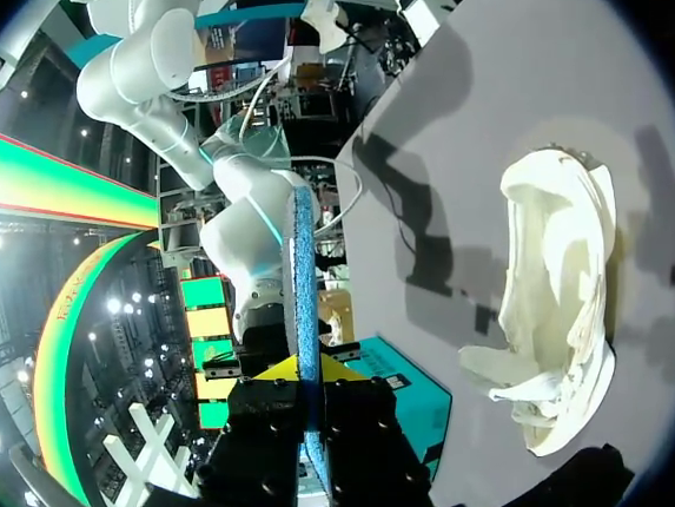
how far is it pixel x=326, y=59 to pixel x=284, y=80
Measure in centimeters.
About 96.4 cm.

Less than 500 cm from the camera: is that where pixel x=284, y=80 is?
Yep.

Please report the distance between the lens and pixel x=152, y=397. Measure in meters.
About 4.223 m.

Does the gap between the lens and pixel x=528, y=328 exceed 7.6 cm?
Yep.

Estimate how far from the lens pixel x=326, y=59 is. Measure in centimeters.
About 276.4 cm.

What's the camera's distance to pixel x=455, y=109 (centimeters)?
About 29.0 cm.

